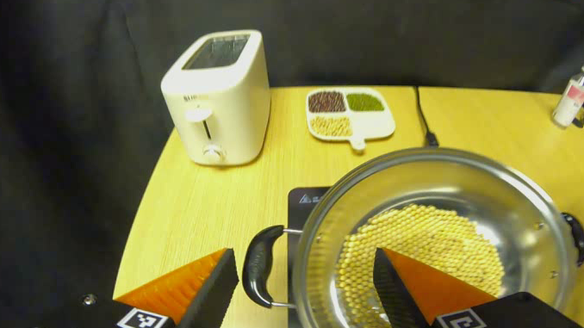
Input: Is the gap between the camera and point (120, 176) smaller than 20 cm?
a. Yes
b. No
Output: b
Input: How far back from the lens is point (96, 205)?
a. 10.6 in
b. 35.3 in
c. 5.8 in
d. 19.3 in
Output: d
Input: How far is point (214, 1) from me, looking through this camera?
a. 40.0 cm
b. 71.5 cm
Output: a
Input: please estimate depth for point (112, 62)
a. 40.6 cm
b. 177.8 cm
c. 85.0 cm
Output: a
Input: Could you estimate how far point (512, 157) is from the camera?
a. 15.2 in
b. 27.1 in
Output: a
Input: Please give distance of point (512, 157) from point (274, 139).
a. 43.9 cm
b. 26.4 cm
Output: a
